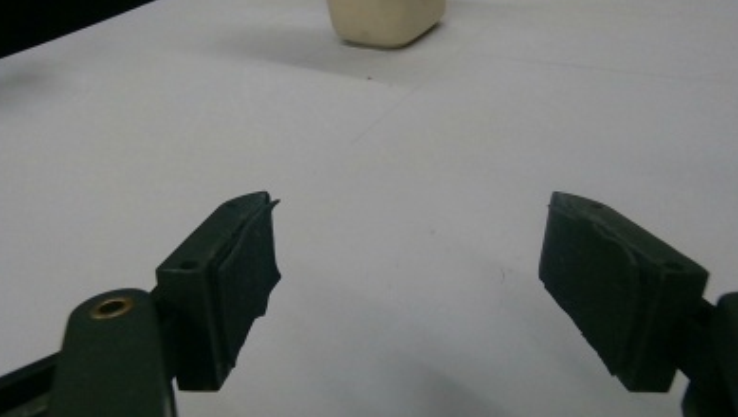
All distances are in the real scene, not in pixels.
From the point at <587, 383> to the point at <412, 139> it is 14.9 centimetres.
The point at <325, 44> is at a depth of 36.3 centimetres.
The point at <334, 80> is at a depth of 30.5 centimetres.
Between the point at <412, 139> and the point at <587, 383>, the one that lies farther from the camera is the point at <412, 139>.
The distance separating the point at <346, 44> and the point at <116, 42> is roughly 29.0 centimetres.
